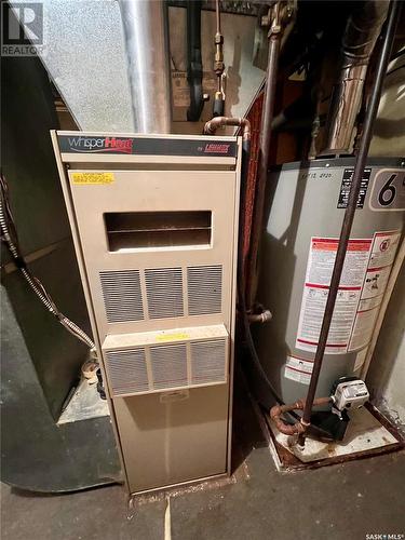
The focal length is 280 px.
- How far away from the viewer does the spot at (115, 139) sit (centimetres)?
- around 64.5cm
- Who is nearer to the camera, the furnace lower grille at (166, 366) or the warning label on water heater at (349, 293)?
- the furnace lower grille
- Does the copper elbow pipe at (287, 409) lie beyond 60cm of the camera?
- yes
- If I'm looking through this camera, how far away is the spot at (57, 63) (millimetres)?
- around 787mm
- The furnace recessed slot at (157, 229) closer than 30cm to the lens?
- no
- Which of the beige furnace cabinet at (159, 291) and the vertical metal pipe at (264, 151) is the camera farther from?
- the vertical metal pipe
